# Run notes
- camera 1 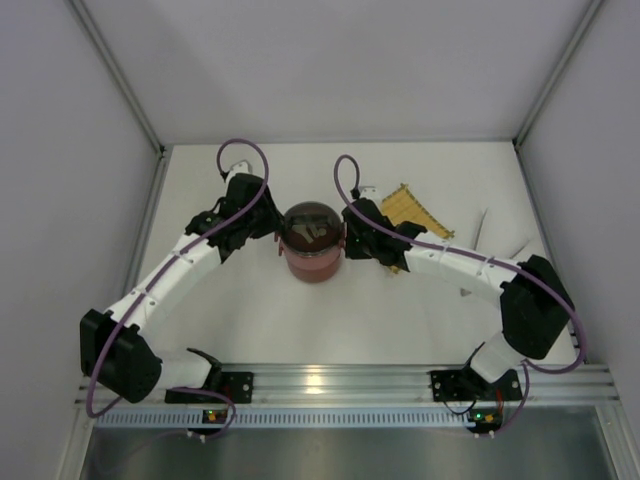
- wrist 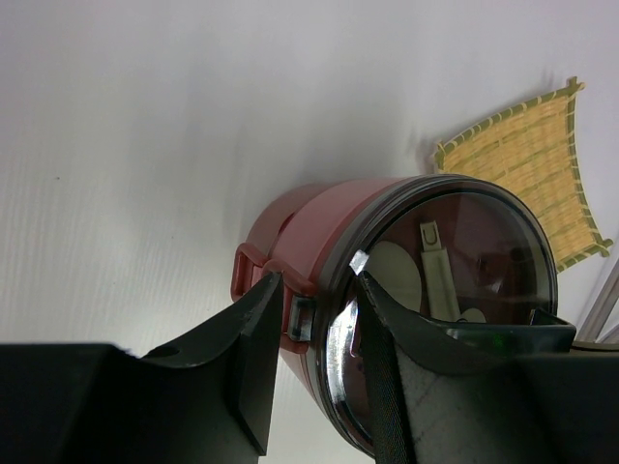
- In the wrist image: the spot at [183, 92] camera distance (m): 0.286
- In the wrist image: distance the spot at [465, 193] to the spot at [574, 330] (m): 0.076
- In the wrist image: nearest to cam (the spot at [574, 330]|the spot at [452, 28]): spot at [574, 330]
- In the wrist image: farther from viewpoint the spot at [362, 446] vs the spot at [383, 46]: spot at [383, 46]
